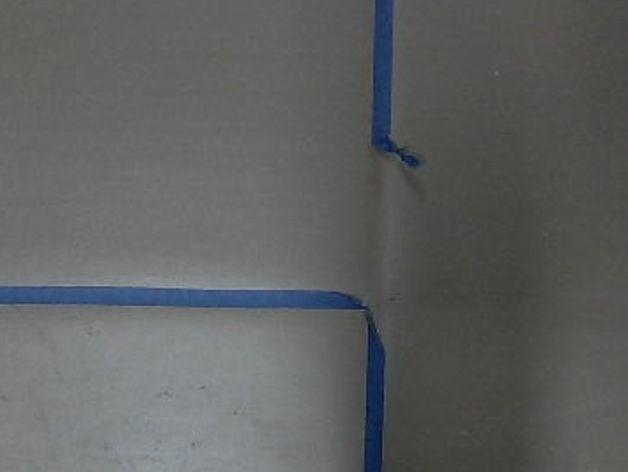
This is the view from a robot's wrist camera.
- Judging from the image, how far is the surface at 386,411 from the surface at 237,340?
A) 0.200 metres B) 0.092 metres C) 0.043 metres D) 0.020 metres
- B
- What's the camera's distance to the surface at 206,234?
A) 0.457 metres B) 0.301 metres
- A
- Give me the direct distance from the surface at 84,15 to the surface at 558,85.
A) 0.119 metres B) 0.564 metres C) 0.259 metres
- C
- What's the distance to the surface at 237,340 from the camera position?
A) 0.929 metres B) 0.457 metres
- B
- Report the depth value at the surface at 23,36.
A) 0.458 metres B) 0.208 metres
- A
